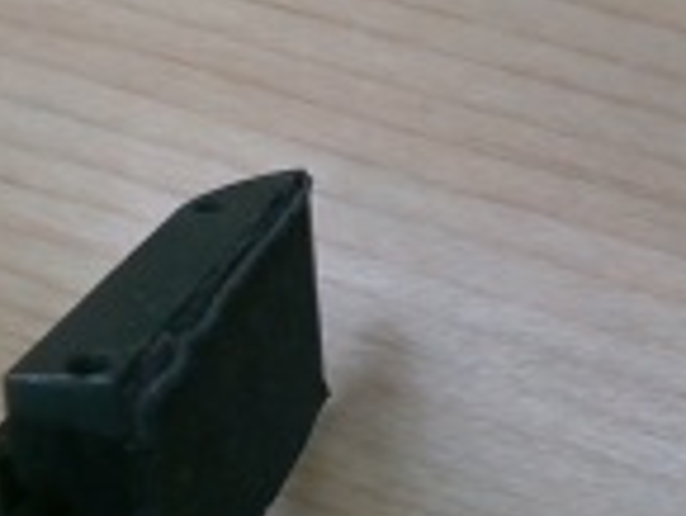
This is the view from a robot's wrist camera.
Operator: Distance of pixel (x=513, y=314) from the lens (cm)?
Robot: About 11.2 cm from the camera.
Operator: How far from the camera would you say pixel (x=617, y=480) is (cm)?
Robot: 10.3 cm.
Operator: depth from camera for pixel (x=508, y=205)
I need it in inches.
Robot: Close to 4.6 in.
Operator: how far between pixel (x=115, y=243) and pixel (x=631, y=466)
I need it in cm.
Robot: My estimate is 6.4 cm.
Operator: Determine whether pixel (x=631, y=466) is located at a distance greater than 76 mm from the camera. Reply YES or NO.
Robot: YES
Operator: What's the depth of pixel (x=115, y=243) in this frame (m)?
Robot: Somewhere near 0.128 m.
